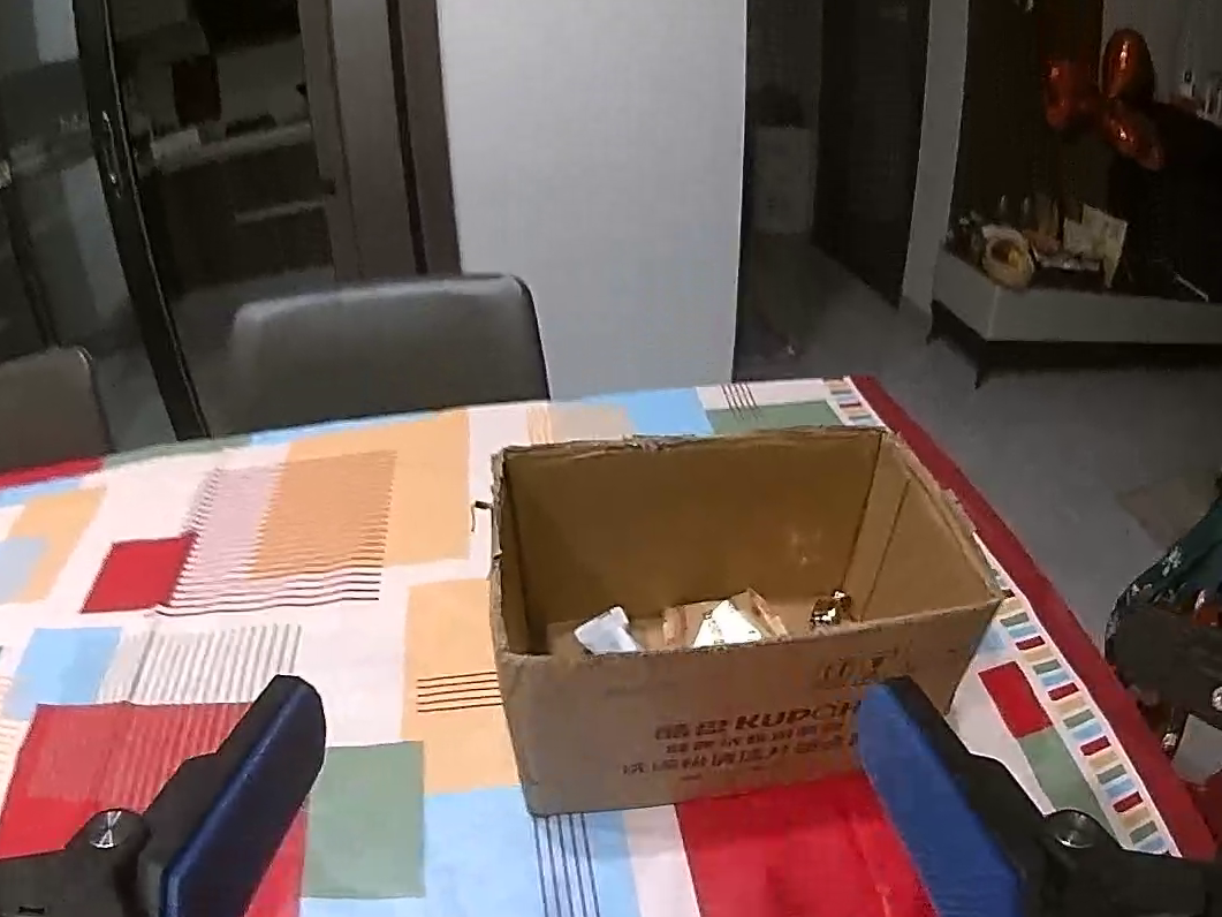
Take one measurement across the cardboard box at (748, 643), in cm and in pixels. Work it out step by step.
Physical size ~ 19.5 cm
Opposite edges: (732, 437), (760, 786)
Apparent size = sqrt((760 - 732)**2 + (786 - 437)**2) = 350 px
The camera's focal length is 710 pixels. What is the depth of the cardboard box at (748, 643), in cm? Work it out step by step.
Depth = focal length * physical size / apparent size = 710 * 19.5 / 350 = 39.6 cm
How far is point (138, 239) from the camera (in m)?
1.292
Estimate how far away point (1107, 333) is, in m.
2.108
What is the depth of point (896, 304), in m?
2.756
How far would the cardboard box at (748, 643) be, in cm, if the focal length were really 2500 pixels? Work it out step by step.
Depth = focal length * physical size / apparent size = 2500 * 19.5 / 350 = 139.3 cm
